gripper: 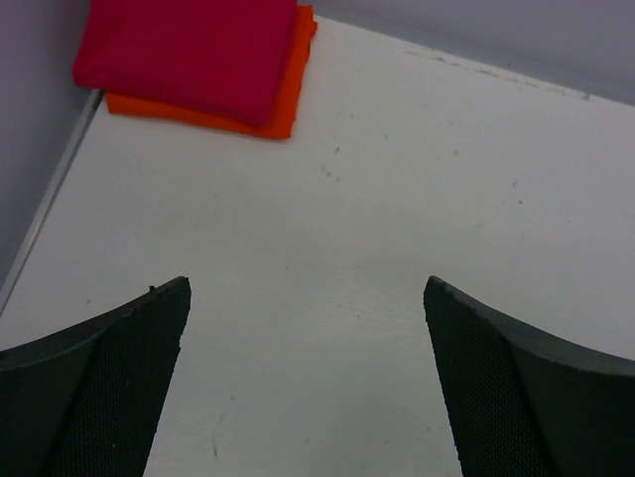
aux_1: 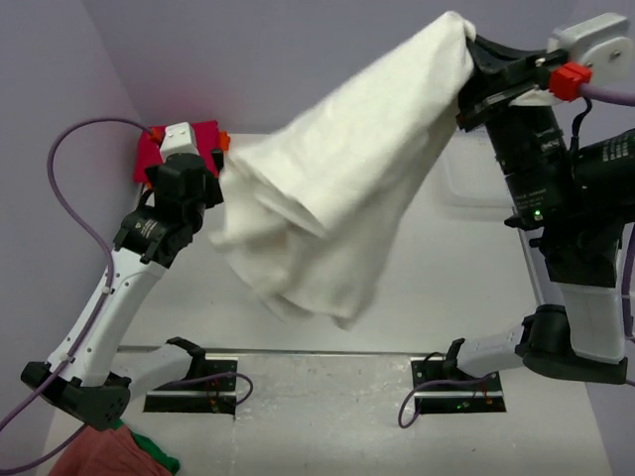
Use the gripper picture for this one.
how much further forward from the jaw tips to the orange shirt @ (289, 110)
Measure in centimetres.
37.0 cm
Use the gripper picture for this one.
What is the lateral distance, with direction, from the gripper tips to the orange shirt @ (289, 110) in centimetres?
left by 3.3 cm
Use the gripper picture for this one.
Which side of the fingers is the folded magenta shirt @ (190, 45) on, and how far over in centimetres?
left by 14.8 cm
